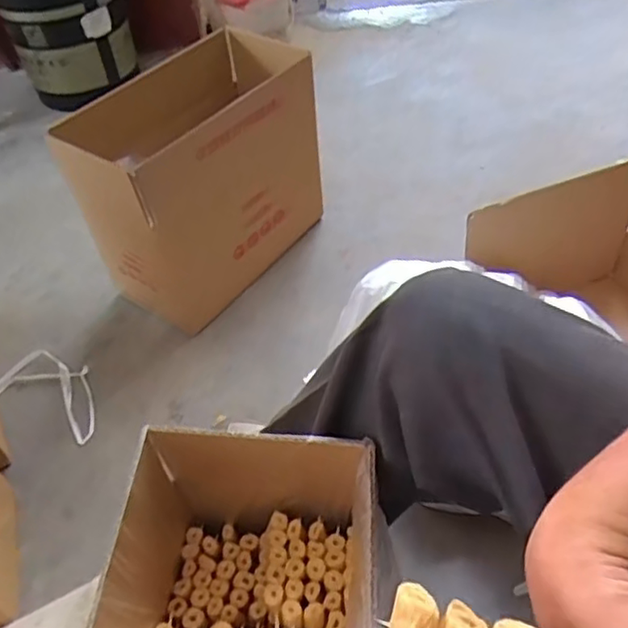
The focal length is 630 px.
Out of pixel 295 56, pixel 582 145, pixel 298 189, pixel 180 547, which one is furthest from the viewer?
pixel 582 145

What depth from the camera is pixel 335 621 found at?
0.532 metres

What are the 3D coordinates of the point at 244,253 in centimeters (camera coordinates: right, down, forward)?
(-11.1, -9.7, 101.0)

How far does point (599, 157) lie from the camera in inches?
55.87

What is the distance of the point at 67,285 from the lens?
43.78 inches

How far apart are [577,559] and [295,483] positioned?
12.97 inches

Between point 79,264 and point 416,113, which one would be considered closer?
point 79,264

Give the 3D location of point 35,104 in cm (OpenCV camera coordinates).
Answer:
(-64.4, -48.4, 144.9)

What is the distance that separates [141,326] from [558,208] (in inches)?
26.68

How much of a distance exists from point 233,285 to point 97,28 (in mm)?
665

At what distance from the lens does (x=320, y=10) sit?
5.092 feet

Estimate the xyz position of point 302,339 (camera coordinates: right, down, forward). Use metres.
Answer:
(-0.018, 0.040, 0.983)

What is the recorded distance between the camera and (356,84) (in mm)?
1421

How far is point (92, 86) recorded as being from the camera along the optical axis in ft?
4.437

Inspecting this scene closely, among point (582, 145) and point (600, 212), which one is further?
point (582, 145)

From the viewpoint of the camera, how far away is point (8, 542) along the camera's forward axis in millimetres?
758

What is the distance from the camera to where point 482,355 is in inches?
14.52

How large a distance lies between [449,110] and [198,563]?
118.3 cm

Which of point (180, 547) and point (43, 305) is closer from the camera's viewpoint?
point (180, 547)

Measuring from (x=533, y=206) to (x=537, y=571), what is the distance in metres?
0.723

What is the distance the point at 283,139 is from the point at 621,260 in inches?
23.28

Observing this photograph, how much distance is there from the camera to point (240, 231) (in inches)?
38.86

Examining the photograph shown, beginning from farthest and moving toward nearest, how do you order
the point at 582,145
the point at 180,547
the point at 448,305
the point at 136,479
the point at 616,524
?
the point at 582,145 → the point at 180,547 → the point at 136,479 → the point at 448,305 → the point at 616,524
